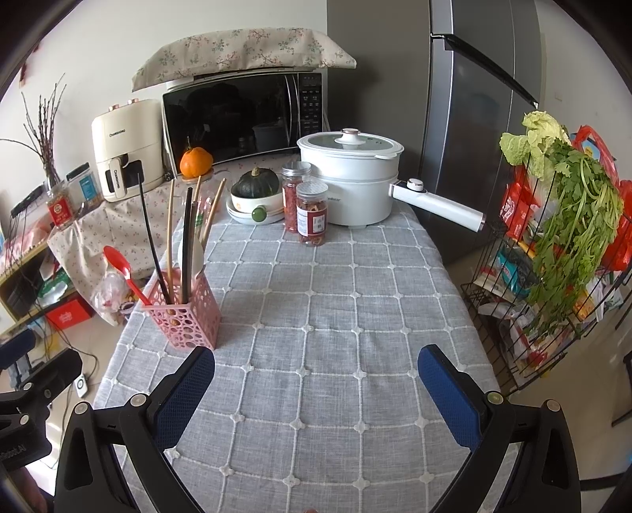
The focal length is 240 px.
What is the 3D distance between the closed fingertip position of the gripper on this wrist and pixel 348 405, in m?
0.17

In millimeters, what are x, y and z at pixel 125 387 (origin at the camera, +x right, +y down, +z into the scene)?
(-282, 161, 246)

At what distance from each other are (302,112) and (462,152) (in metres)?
0.47

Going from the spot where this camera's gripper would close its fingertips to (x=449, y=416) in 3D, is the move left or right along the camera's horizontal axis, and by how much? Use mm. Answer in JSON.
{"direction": "right", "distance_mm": 49}

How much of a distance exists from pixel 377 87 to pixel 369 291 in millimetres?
656

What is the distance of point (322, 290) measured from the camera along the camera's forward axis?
0.40 metres

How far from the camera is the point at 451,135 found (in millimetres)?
469

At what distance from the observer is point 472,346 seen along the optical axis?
29.7 cm

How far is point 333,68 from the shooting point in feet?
2.26

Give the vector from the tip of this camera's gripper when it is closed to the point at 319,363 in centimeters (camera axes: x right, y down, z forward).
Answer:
(0.1, 7.3, 17.1)

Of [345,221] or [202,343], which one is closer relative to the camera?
[202,343]

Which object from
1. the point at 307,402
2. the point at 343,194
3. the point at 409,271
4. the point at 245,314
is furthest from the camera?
the point at 343,194

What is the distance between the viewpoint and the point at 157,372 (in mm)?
274

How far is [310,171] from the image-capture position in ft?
1.49

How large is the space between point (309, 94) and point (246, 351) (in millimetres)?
665

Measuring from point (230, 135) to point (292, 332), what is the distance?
1.779 ft

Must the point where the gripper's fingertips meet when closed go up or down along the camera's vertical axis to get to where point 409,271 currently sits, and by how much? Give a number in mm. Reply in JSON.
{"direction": "up", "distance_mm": 48}

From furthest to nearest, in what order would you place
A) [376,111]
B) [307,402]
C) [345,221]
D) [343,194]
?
[376,111] → [345,221] → [343,194] → [307,402]

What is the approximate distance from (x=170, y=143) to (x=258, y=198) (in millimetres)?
305

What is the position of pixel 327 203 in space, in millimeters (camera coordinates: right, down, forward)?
(18, -138, 439)

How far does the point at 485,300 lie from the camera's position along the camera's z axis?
0.46 meters

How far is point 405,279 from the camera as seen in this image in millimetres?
409

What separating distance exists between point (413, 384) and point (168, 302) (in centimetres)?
33.8

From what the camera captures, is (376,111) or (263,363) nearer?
(263,363)

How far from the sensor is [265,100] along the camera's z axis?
51.3cm

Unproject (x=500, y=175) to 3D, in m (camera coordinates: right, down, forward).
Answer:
(0.726, -0.407, 0.701)

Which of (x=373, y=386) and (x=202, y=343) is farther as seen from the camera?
(x=202, y=343)
